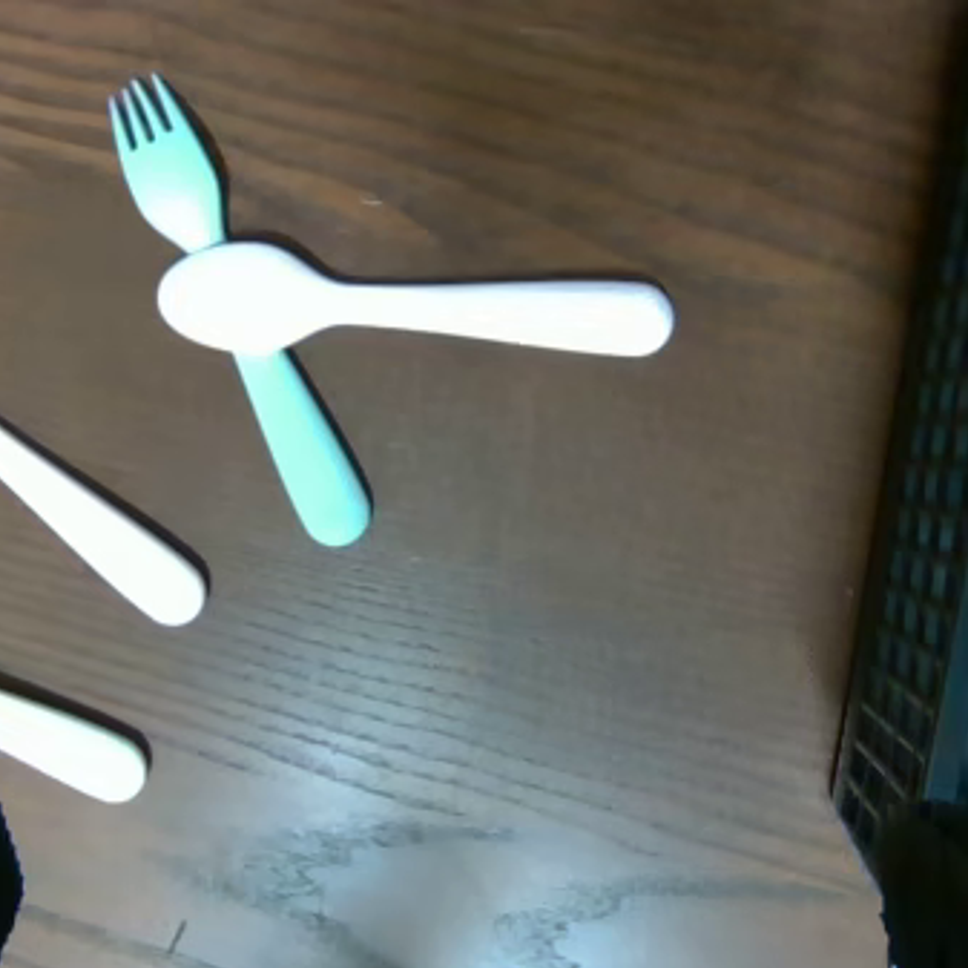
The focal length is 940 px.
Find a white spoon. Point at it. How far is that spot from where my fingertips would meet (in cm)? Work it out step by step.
Where the fingertips would meet: at (428, 849), depth ≈ 9.5 cm
White spoon: at (245, 300), depth ≈ 29.1 cm
Ahead = object depth − fingertip depth = 29.1 − 9.5 = 19.6 cm
Right of the fingertips ≈ -5.9 cm
Down from the fingertips ≈ -10.2 cm
Distance = √(ahead² + right² + down²) = √(19.6² + (-5.9)² + (-10.2)²) = 22.9 cm
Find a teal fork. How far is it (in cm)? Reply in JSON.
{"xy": [170, 170], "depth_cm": 28.7}
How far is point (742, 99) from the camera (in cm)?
28.3
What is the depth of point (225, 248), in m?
0.29
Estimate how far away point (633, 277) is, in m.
0.29
